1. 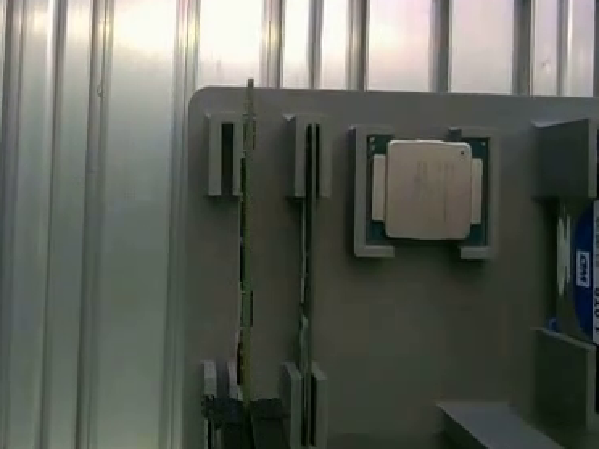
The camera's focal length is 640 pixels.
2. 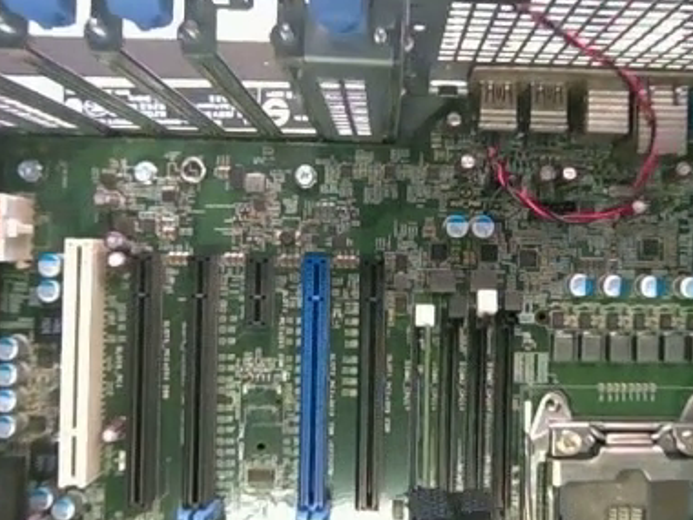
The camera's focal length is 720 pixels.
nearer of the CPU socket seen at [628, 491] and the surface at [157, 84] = The surface at [157, 84].
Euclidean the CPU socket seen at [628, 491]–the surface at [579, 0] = 18.1cm.
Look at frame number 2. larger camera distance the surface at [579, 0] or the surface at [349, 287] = The surface at [349, 287].
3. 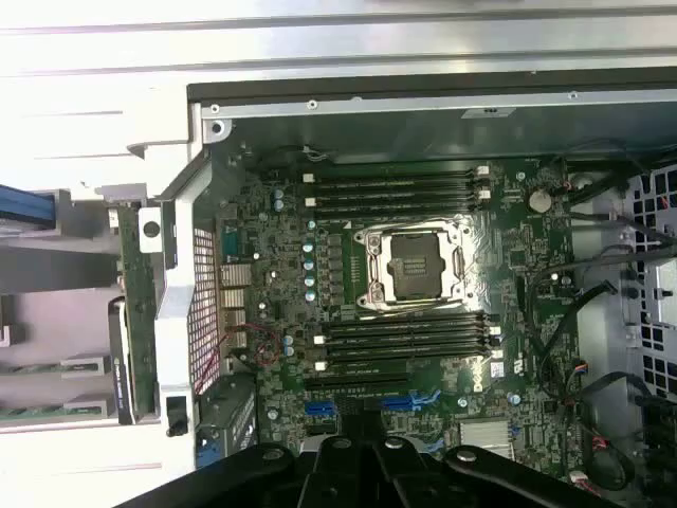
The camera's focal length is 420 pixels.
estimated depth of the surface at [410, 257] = 35.9cm.
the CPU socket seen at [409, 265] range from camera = 35.9cm.
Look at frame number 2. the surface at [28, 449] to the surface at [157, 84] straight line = 15.5cm.
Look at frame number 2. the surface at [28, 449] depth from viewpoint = 27.3cm.
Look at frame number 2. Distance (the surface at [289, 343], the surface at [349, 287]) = 3.0cm.
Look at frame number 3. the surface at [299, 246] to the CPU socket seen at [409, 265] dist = 9.6cm.
